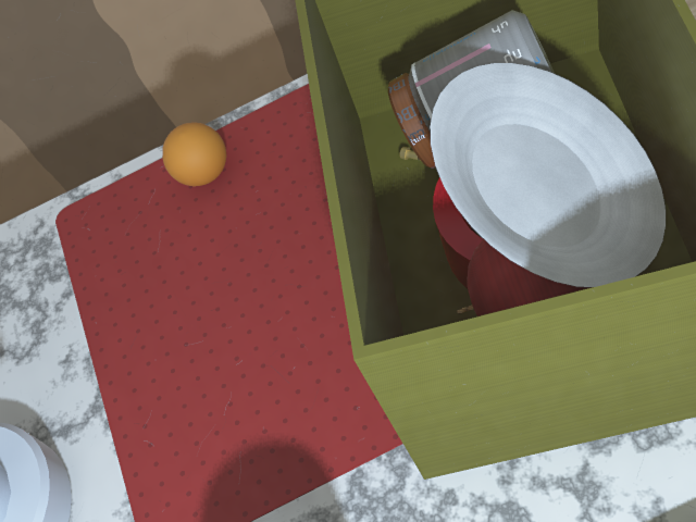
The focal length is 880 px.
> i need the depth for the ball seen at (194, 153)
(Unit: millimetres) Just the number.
663
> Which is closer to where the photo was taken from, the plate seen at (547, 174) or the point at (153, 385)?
plate seen at (547, 174)
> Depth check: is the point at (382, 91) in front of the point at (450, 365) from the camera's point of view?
no
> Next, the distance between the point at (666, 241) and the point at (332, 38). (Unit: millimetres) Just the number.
266
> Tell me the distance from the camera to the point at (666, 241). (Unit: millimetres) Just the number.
568
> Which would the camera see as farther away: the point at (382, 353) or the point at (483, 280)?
point at (483, 280)
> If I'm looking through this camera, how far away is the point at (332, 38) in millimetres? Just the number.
621
